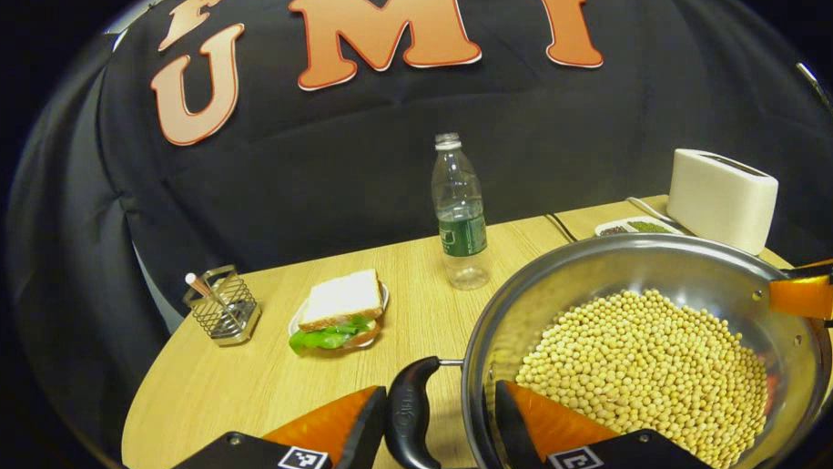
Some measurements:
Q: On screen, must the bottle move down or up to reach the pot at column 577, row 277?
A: Down.
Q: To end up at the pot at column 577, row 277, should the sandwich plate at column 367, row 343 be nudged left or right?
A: Right.
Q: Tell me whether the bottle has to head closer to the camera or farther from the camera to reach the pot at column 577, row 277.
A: Closer.
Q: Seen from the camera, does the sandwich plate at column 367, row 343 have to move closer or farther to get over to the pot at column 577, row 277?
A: Closer.
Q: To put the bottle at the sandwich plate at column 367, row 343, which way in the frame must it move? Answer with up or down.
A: Down.
